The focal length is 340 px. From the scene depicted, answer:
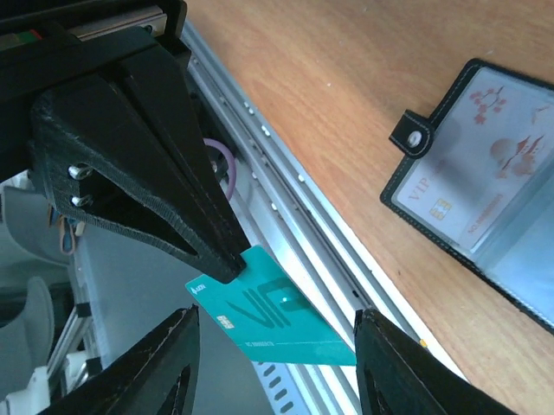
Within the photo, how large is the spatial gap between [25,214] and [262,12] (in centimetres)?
80.7

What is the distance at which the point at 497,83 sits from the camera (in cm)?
18.7

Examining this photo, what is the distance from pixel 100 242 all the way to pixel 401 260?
0.596 metres

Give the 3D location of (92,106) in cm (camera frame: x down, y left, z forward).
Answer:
(-2.7, 5.1, 9.4)

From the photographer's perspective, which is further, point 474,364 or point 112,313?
point 112,313

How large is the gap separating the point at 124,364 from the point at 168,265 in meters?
0.410

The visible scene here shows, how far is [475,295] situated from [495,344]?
1.08 inches

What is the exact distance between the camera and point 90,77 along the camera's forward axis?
0.095 meters

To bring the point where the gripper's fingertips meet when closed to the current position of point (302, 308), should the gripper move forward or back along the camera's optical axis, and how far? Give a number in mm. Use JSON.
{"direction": "forward", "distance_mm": 21}

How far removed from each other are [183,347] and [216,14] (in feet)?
1.406

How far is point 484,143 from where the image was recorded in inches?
7.47

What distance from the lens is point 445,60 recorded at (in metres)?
0.215

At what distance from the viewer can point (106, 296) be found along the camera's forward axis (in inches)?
24.06

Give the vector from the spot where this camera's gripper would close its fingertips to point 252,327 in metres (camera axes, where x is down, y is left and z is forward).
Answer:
(0.019, 0.010, 0.053)

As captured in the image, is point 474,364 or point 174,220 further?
point 474,364

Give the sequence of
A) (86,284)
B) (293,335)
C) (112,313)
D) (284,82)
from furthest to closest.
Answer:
(86,284) > (112,313) > (284,82) > (293,335)

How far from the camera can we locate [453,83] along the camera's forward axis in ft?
0.689

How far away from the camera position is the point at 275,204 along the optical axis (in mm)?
319

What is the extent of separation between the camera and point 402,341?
0.069 meters

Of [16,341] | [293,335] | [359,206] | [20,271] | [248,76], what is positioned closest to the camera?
[293,335]

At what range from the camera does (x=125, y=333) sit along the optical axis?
1.785ft

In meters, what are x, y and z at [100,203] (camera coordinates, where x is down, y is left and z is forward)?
(-0.001, 0.067, 0.130)

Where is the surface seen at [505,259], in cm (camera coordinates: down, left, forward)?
(2.9, -12.2, 17.8)

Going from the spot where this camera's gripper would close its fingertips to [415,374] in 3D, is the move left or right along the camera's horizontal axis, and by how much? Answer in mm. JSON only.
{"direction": "right", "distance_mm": 23}

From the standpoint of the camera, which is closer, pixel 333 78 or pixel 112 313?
pixel 333 78

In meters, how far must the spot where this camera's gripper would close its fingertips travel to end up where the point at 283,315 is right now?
0.031

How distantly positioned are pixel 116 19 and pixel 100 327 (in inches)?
25.21
